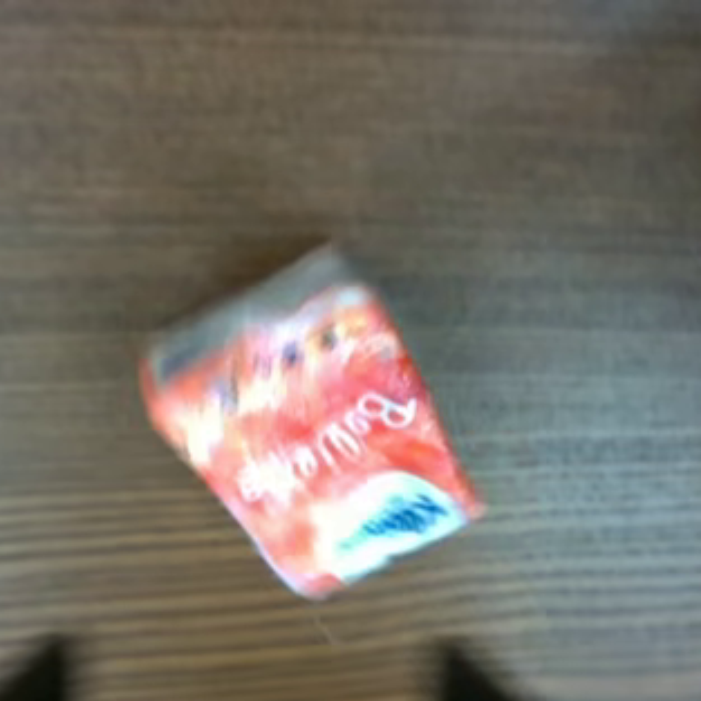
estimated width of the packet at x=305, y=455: 5.2 cm
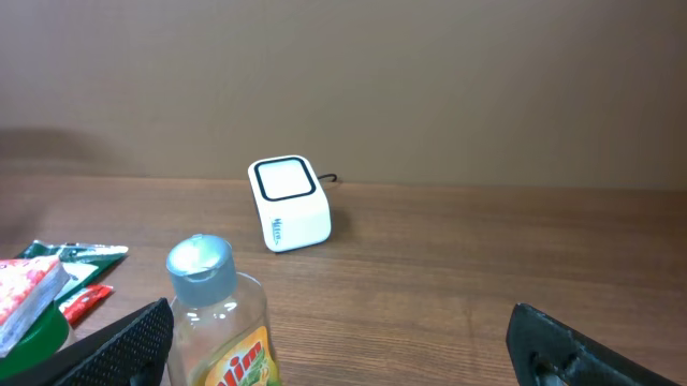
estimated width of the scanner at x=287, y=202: 8.9 cm
